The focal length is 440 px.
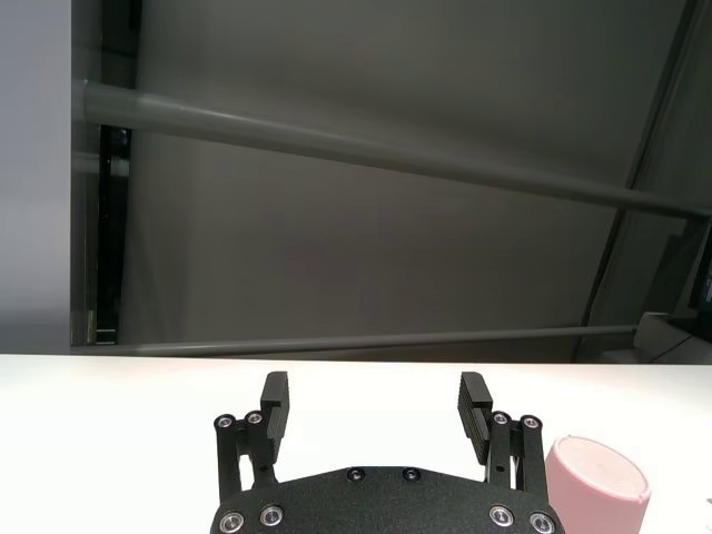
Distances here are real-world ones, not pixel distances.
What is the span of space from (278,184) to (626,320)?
46.97 inches

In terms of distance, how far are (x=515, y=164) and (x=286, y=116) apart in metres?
0.574

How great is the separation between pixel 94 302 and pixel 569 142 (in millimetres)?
1141

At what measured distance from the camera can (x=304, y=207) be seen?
88.4 cm

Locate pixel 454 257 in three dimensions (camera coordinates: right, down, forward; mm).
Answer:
(252, -22, 1075)

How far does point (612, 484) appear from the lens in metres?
0.242

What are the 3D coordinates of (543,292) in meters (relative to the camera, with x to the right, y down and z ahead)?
(0.547, 0.074, 1.243)

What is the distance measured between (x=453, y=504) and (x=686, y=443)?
0.498 m

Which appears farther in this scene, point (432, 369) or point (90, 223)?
point (90, 223)

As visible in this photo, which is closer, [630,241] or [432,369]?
[432,369]

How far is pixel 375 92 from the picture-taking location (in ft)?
2.839

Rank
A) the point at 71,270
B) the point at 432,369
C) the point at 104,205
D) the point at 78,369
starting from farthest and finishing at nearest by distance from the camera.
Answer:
the point at 104,205 > the point at 432,369 > the point at 71,270 > the point at 78,369

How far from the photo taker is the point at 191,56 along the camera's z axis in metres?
0.750

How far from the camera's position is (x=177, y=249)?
832 millimetres

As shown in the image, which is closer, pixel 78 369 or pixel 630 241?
pixel 78 369

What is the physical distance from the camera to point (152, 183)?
778 mm

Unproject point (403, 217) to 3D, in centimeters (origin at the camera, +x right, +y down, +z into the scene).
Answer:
(11.5, -10.9, 97.8)

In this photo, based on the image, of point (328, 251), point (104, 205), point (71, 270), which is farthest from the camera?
point (328, 251)

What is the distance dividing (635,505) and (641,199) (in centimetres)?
97.3

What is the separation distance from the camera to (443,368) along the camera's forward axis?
1.719 ft

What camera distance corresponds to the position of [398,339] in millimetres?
852

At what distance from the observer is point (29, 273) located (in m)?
0.422

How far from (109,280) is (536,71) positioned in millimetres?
1023
